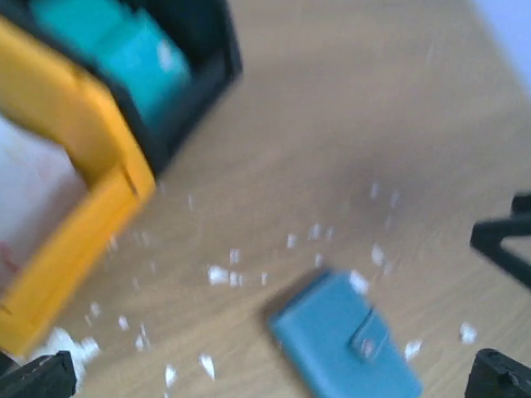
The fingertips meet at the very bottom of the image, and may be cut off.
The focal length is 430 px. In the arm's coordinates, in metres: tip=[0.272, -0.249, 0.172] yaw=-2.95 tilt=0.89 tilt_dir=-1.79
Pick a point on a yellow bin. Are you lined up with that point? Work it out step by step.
Yellow bin: pixel (38, 88)
Spot straight below the gripper: (133, 382)
Gap right in the picture ≈ -0.070 m
Gap up in the picture ≈ 0.143 m
Picture right, in the arm's axes = (cos(yaw), sin(yaw)) = (cos(-2.95), sin(-2.95)) = (-0.982, -0.190)
Picture up, in the arm's axes = (-sin(yaw), cos(yaw)) = (0.190, -0.982)
Move = gap right * picture right + gap up * picture up = -0.070 * (-0.982, -0.190) + 0.143 * (0.190, -0.982) = (0.096, -0.127) m
Goal = tip + move = (0.272, -0.249) + (0.096, -0.127) = (0.368, -0.376) m
Length of the move = sqrt(0.096^2 + (-0.127)^2) = 0.159 m
Lined up (within 0.02 m)? 0.159 >= 0.02, so no
